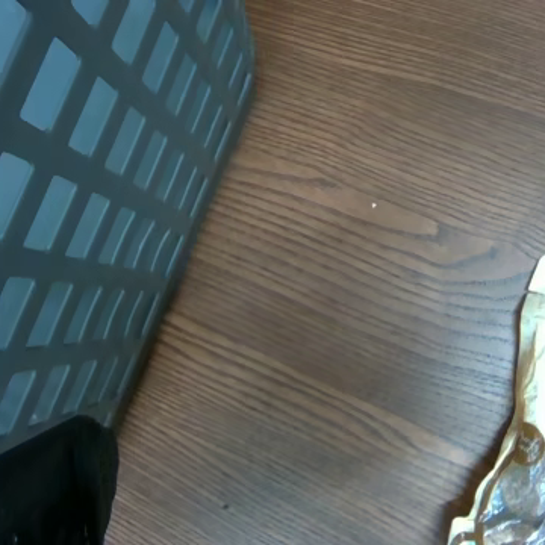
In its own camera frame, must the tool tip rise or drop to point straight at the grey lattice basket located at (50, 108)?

Shift up, then it points at the grey lattice basket located at (50, 108).

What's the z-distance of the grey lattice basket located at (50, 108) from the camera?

Its depth is about 6.0 inches.

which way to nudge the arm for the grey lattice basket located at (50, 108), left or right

Confirmed: left.

